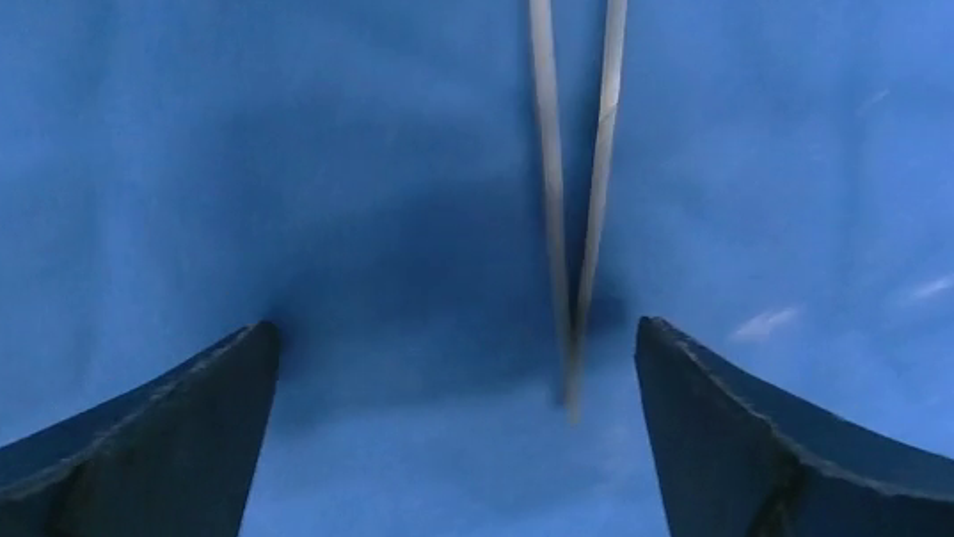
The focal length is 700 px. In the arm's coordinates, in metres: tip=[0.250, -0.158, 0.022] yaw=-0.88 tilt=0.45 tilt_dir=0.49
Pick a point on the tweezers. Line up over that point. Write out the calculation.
Tweezers: pixel (569, 317)
Spot straight below the gripper: (457, 319)
Offset right in the image ≈ 0.026 m
Offset up in the image ≈ 0.000 m
Image right, in the arm's axes = (cos(yaw), sin(yaw)) = (cos(-0.88), sin(-0.88)) = (0.637, -0.771)
Image up, in the arm's axes = (-sin(yaw), cos(yaw)) = (0.771, 0.637)
Move = offset right × image right + offset up × image up = 0.026 × (0.637, -0.771) + 0.000 × (0.771, 0.637) = (0.017, -0.020) m
Goal = tip + move = (0.250, -0.158) + (0.017, -0.020) = (0.267, -0.178) m
Distance to move = √(0.017² + (-0.020)²) = 0.026 m
Lined up before the move (within 0.02 m)? 0.026 ≥ 0.02, so no
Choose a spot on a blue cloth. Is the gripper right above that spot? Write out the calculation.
Blue cloth: pixel (226, 80)
Spot straight below the gripper: (457, 319)
Offset right in the image ≈ -0.041 m
Offset up in the image ≈ 0.054 m
Image right, in the arm's axes = (cos(yaw), sin(yaw)) = (cos(-0.88), sin(-0.88)) = (0.637, -0.771)
Image up, in the arm's axes = (-sin(yaw), cos(yaw)) = (0.771, 0.637)
Move = offset right × image right + offset up × image up = -0.041 × (0.637, -0.771) + 0.054 × (0.771, 0.637) = (0.016, 0.066) m
Goal = tip + move = (0.250, -0.158) + (0.016, 0.066) = (0.266, -0.092) m
Distance to move = √(0.016² + 0.066²) = 0.068 m
Lined up (within 0.02 m)? 0.068 ≥ 0.02, so no
